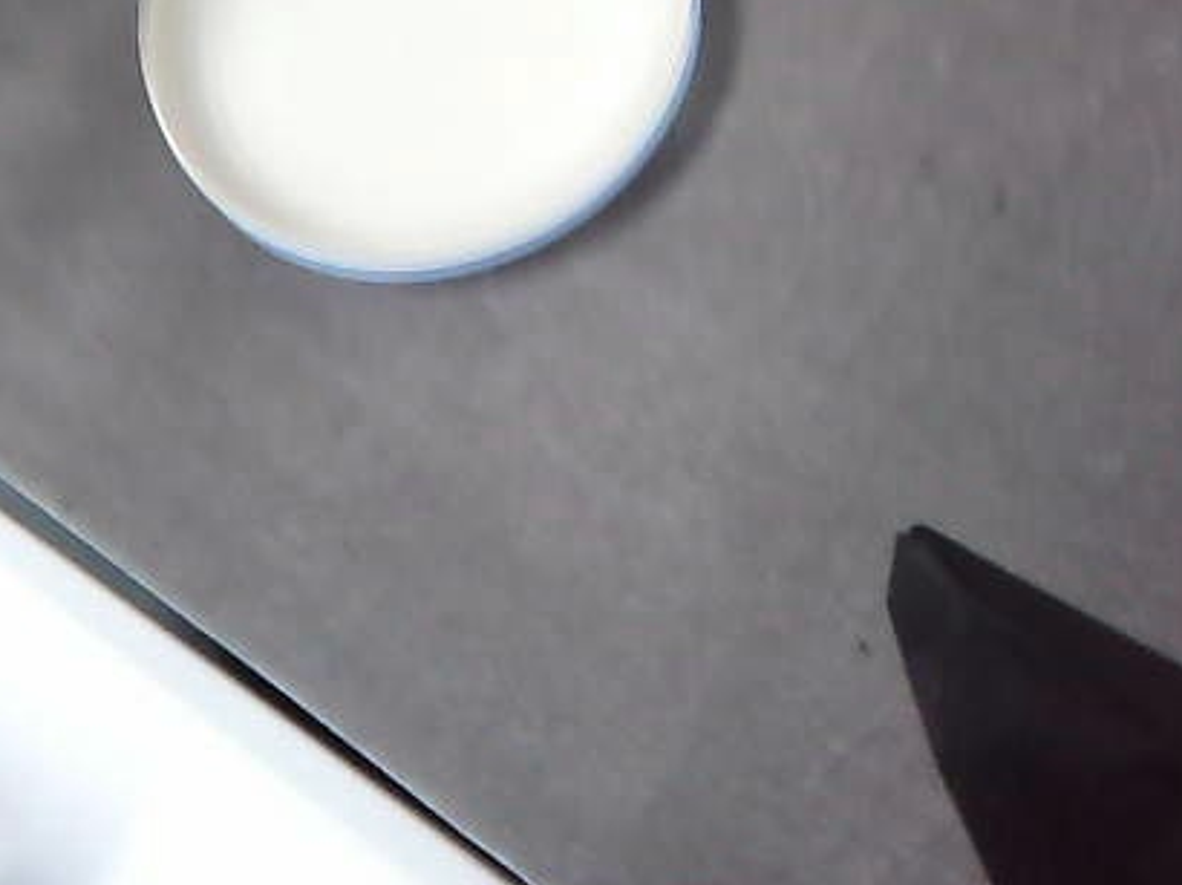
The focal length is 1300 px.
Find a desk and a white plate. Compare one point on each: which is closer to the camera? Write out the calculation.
Desk: pixel (964, 292), depth ≈ 41.1 cm
White plate: pixel (419, 4), depth ≈ 49.5 cm
Comparison: 41.1 < 49.5
Closer to the camera: desk
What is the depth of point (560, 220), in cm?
43.7
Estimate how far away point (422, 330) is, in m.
0.452
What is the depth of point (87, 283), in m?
0.493
